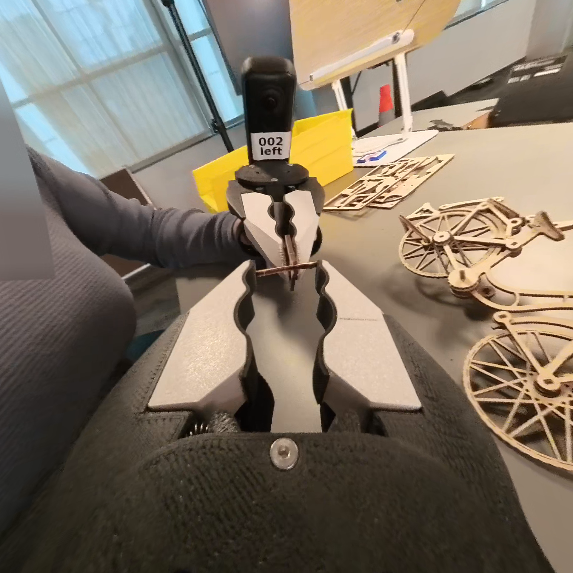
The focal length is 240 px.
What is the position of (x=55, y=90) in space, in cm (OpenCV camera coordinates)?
(-181.4, -154.0, 189.0)

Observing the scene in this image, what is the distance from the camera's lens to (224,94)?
91.74 inches

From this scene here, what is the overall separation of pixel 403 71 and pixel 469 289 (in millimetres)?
470

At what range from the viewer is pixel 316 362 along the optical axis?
0.260ft

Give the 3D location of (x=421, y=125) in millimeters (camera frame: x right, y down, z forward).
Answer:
(314, -374, 559)

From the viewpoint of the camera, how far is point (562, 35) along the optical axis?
3.093 m

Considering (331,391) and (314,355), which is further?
(314,355)

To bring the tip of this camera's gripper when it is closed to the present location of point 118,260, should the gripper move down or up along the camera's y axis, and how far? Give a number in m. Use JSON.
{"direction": "up", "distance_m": 0.247}

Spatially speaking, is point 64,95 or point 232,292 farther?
point 64,95

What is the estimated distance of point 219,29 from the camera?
1.036 metres

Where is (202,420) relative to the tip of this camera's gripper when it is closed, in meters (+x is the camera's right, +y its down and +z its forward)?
(-0.022, 0.049, -0.089)

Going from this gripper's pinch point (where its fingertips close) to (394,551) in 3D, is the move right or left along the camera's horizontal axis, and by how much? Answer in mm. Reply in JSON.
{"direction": "right", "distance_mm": 17}

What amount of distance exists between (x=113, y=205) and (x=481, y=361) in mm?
436

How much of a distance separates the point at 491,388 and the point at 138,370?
0.167 metres

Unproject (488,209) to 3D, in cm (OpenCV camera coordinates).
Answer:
(15.6, -6.0, 18.6)

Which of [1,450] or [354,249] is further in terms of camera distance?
[354,249]

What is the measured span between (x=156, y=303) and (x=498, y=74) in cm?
526.3

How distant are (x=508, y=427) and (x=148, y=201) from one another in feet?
9.184

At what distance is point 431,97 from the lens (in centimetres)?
160.6

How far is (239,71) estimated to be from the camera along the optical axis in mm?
1125

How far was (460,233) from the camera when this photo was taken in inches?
7.48

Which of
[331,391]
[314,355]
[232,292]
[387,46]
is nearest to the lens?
[331,391]

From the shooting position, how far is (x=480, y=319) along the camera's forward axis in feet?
0.549

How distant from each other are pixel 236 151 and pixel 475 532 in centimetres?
63.4

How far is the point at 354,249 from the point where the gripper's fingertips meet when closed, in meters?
0.154

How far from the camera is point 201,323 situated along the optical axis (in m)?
0.090

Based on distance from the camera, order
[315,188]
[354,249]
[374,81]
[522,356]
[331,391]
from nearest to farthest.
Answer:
[331,391], [522,356], [315,188], [354,249], [374,81]
